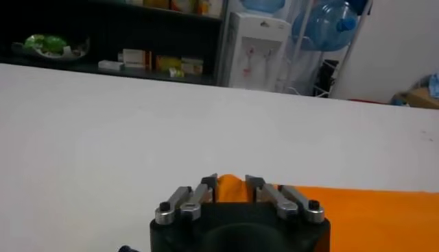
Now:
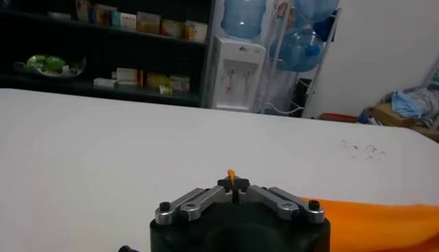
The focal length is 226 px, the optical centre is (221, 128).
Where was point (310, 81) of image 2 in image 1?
[337, 62]
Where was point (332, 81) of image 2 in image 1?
[360, 63]
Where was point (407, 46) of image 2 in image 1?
out of view
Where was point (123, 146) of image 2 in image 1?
[117, 139]
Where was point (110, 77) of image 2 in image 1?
[116, 59]
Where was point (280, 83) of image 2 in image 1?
[302, 66]
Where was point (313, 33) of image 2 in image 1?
[346, 3]
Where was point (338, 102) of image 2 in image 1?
[366, 87]
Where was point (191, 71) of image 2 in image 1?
[204, 52]
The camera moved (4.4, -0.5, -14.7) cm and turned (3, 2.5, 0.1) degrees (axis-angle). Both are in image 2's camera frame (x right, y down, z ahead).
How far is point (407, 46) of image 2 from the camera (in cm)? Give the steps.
Same point in image 1: out of view, so can't triangulate
Depth by eye: about 194.6 cm
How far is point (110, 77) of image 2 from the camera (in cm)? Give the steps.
Same point in image 1: (116, 59)
Lens distortion: small
Without the rotation = (116, 59) rotated by (-3, -2.5, -0.1) degrees = (105, 71)
Parallax in y = 71 - 77 = -6 px, too small to triangulate
Depth by eye: about 166.8 cm
